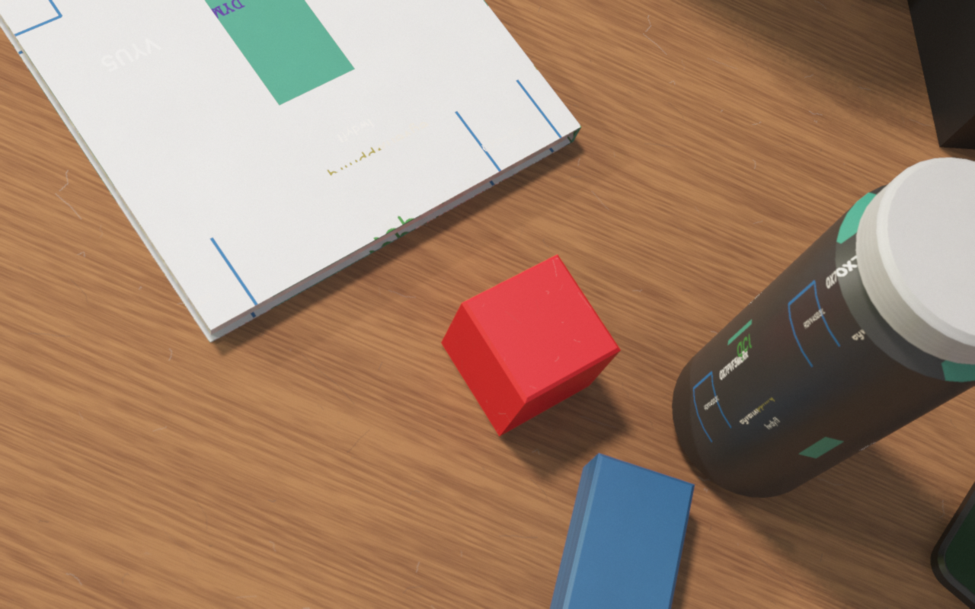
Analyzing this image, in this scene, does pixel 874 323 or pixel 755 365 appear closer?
pixel 874 323

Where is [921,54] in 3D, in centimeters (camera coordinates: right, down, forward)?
(19.0, -11.0, 54.9)

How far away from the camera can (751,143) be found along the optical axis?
51.4 centimetres

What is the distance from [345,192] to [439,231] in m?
0.039

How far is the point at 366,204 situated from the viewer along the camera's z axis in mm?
451

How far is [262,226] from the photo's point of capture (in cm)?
43.9

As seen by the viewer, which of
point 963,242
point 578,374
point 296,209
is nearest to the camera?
point 963,242

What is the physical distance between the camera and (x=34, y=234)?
433mm

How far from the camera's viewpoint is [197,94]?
17.83 inches

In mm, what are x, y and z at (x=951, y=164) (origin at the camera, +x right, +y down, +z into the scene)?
(124, -37, 335)

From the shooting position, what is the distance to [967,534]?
45.7cm

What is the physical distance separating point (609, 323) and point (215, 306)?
0.144 m

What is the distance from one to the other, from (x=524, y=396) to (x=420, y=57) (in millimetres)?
150

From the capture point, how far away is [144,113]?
445mm

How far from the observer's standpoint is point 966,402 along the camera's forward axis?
0.488 meters

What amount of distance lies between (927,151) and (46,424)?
1.206ft

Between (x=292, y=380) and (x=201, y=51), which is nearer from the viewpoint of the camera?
(x=292, y=380)

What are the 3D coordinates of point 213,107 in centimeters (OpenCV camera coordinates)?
(-9.9, -7.1, 45.2)

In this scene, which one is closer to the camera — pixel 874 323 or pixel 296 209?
pixel 874 323

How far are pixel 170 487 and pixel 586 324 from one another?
0.482 ft

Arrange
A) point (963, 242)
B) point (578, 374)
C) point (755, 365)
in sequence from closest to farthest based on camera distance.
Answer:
point (963, 242), point (755, 365), point (578, 374)

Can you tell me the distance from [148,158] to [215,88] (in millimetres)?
37

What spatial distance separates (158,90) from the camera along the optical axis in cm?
45.0
